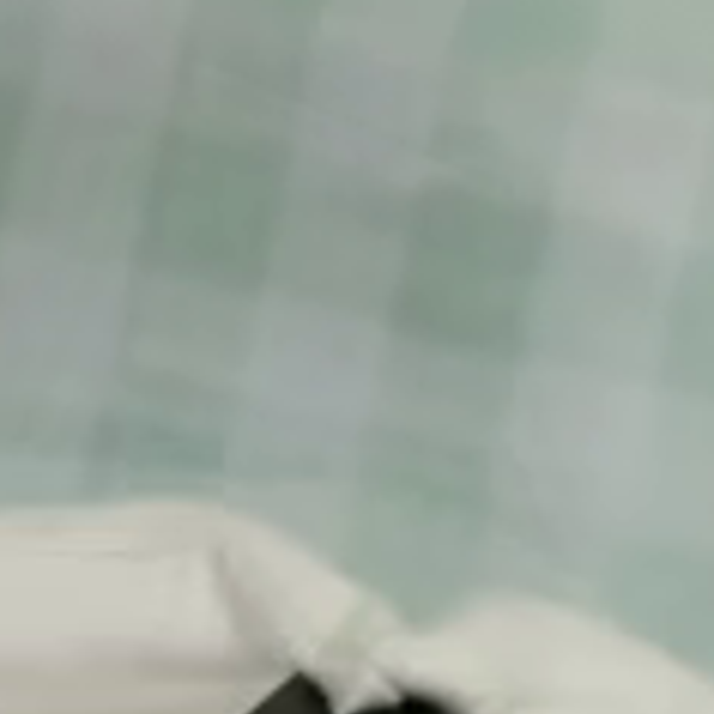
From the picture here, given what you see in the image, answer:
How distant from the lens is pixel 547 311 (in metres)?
0.410

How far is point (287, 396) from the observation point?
16.23 inches

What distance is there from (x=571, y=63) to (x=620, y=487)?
125mm

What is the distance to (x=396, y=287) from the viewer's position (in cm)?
41.2

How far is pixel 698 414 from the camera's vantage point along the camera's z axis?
40.8 cm

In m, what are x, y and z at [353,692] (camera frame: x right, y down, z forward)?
(0.000, 0.043, 0.177)

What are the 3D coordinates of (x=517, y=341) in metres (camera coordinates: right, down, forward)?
(0.047, -0.004, 0.411)

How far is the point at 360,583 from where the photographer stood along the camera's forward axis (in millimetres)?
412

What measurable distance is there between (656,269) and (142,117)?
158 millimetres

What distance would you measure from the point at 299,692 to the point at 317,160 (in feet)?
0.850

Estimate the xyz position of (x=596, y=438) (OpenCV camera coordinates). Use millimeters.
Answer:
(70, 24, 409)

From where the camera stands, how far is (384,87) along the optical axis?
1.357 feet

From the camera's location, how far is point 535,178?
1.353 feet

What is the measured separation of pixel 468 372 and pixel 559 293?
3.5 cm

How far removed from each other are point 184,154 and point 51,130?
0.133 ft

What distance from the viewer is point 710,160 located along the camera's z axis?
1.342ft

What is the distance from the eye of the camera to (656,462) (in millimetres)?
409

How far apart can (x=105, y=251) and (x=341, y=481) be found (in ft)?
0.323
